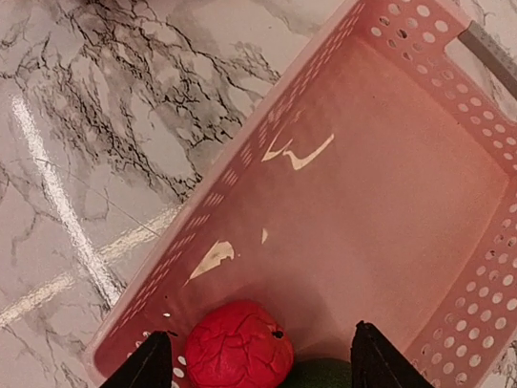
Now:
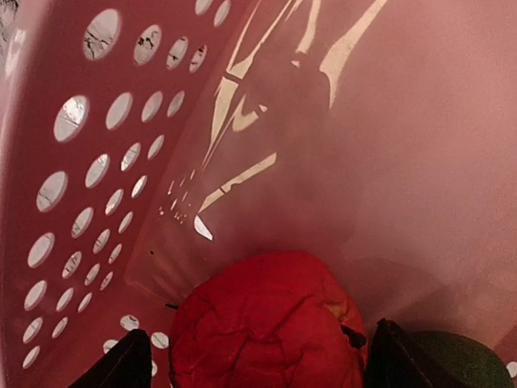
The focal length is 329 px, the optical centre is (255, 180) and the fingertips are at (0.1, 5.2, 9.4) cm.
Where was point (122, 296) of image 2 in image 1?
[142, 322]
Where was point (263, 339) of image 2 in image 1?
[233, 335]
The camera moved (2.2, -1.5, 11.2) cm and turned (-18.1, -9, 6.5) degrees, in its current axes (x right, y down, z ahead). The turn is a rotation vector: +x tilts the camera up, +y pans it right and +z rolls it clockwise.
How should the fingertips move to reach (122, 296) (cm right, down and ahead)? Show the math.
In image 1: (142, 322)
Lens distortion: large, but it has little effect on this depth
With the camera's turn undone = (142, 322) rotated by (18.1, 9, -6.5) degrees = (213, 215)
Disparity in x = 213 - 122 = 91 px
Pixels from centre = 213 - 255 = -42 px
Depth = (focal length * move right - pixels from centre * move ahead) / disparity = (329 * 2.2 - (-42) * 11.2) / 91 = (723.8 - (-470.4)) / 91 = 1194.2 / 91 = 13.1 cm
Right of the camera: about -5.9 cm
Down from the camera: about 5.1 cm
From the fingertips = (right, down, depth) - fingertips = (-5.9, 5.1, 13.1) - (0.1, 5.2, 9.4) = (-6.0, -0.1, 3.7) cm
Between the fingers? no
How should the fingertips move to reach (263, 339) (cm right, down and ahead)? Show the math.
In image 1: (233, 335)
Lens distortion: too large to triangulate
Depth by eye: about 7.8 cm
Right of the camera: about 0.2 cm
Down from the camera: about 4.1 cm
From the fingertips = (right, down, depth) - fingertips = (0.2, 4.1, 7.8) - (0.1, 5.2, 9.4) = (0.1, -1.1, -1.6) cm
Between the fingers? maybe
